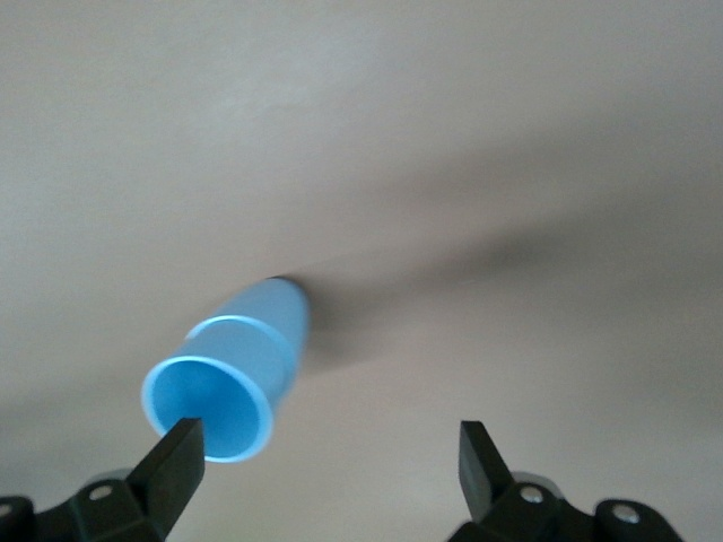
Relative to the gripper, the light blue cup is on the left.
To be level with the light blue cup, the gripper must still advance 121 mm.
